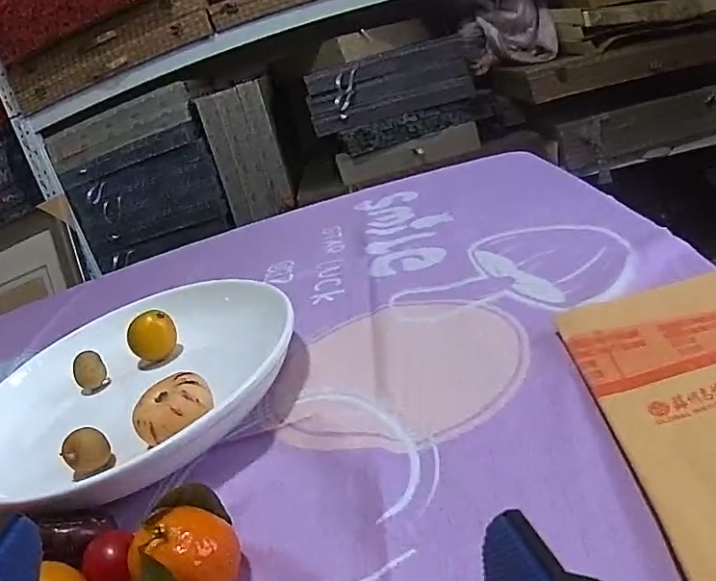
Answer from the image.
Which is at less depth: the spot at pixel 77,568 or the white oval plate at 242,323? The spot at pixel 77,568.
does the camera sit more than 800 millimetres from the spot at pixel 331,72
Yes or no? Yes.
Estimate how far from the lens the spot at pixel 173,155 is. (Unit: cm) Around 139.4 centimetres.
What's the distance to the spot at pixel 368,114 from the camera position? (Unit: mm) Around 1365 millimetres.
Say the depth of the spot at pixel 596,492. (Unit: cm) Around 22.0 centimetres.
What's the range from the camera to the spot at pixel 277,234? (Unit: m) Around 0.682 metres.
